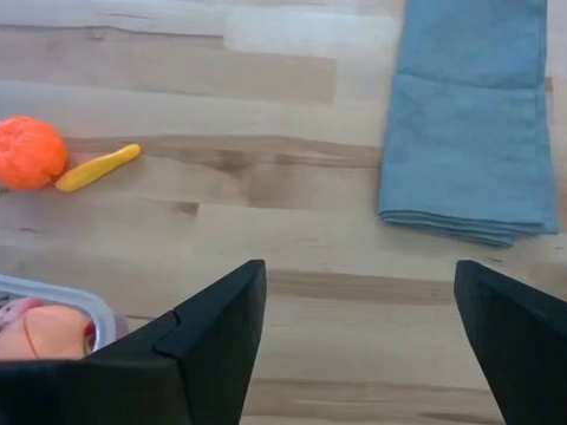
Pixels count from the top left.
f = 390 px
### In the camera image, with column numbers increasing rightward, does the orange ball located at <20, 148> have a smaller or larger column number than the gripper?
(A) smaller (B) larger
(A)

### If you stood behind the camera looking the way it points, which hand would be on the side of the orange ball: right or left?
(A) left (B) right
(A)

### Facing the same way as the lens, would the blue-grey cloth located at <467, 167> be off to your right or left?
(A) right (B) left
(A)

